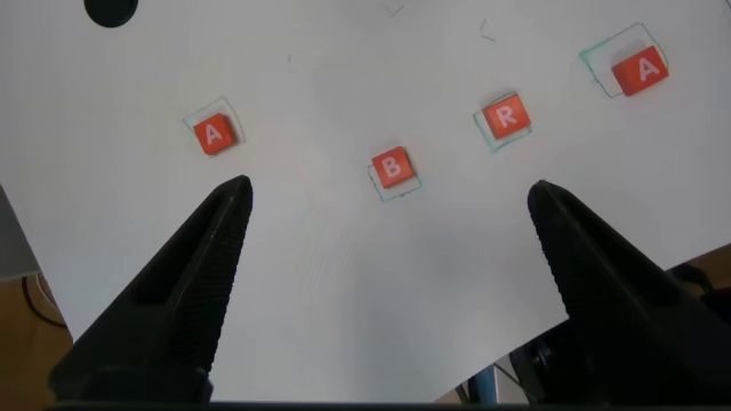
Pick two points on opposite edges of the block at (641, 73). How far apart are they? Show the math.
Actual span ~ 2.9 cm
Edge pixels: (632, 56), (648, 86)
Apparent span = sqrt((648 - 632)**2 + (86 - 56)**2) = 34 px
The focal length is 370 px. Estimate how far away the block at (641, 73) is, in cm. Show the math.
Depth = focal length * actual span / apparent span = 370 * 2.9 / 34 = 31.6 cm
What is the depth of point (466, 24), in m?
0.333
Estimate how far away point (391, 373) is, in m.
0.352
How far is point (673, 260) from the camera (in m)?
0.323
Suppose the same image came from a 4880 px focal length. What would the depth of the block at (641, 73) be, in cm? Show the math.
Depth = focal length * actual span / apparent span = 4880 * 2.9 / 34 = 416.2 cm
